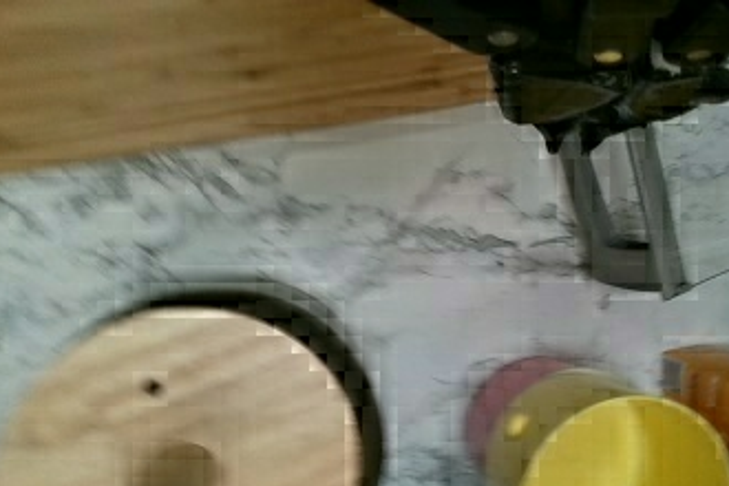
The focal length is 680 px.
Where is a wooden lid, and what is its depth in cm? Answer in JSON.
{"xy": [188, 414], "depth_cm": 27.5}
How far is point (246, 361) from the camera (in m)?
0.28
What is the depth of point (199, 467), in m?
0.27
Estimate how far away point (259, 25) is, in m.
0.42
